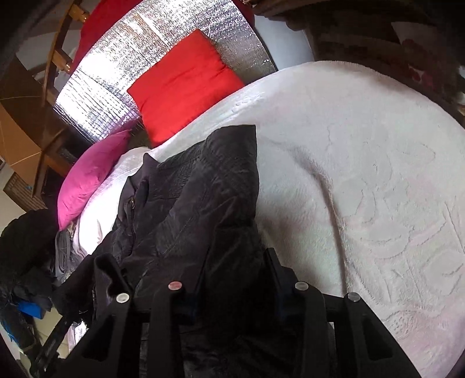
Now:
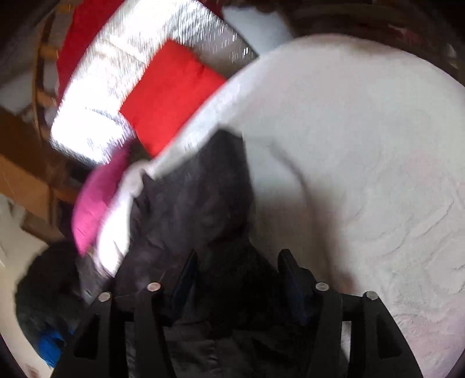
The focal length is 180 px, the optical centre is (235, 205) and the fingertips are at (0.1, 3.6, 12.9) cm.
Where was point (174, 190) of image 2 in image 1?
[179, 175]
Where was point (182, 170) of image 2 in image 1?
[191, 156]
